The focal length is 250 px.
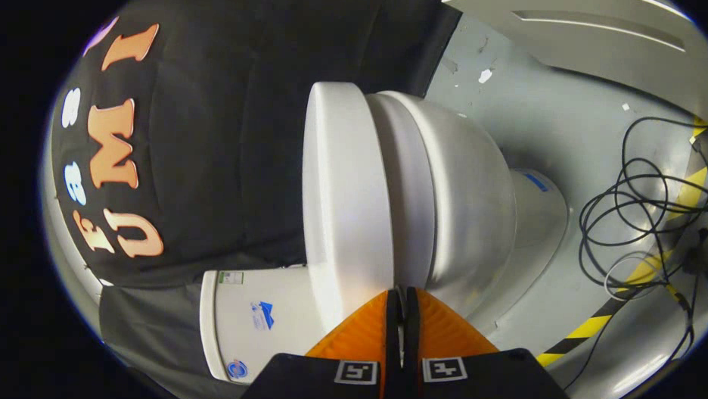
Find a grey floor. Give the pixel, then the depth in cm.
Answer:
(553,110), 36.4 cm

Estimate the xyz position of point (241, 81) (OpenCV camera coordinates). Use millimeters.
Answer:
(-430, -473, 734)

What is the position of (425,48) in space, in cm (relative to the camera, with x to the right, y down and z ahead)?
(26.6, -73.7, 83.0)

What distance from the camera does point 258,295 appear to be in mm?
512

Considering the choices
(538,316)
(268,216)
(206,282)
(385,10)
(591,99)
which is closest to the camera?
(591,99)

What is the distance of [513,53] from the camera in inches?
17.25

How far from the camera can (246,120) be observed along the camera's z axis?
84.2 centimetres

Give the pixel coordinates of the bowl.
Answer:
(473, 208)

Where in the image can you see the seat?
(405, 201)

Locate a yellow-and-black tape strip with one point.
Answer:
(594, 325)

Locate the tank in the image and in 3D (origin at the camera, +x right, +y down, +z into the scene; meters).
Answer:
(254, 322), at (-0.231, 0.299, 0.447)

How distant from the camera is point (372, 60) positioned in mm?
828

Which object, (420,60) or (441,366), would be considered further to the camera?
(420,60)

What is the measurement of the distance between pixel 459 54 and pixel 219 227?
1329mm

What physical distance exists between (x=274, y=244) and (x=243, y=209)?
313 mm

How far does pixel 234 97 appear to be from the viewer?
0.765m

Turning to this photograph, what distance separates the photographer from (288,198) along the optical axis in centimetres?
114.4

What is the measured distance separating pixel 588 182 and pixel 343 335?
1.589 feet

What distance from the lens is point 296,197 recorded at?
3.798 ft

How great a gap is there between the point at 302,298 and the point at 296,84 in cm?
80.0

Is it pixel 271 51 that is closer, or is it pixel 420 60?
pixel 271 51

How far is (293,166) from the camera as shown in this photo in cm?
104.5
